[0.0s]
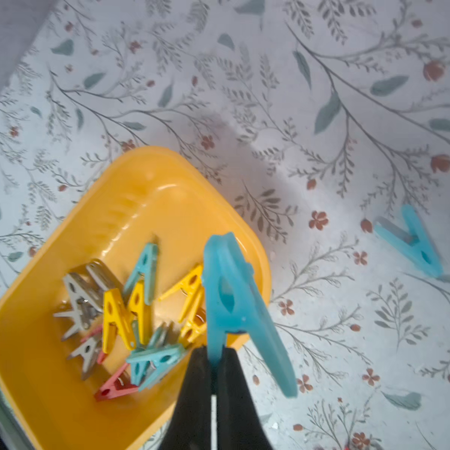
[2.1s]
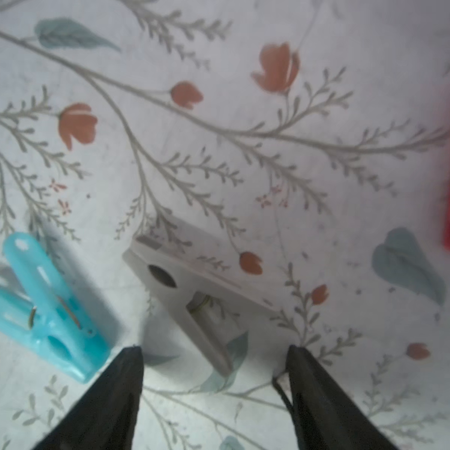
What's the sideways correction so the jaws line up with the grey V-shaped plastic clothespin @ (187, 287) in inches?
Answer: Left: 0.4 inches
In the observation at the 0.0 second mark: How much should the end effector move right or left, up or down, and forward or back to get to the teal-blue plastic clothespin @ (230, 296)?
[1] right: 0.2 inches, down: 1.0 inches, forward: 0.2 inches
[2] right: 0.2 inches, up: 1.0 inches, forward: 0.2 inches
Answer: 2
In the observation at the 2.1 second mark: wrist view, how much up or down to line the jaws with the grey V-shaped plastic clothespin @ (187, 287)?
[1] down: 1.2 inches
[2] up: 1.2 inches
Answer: 2
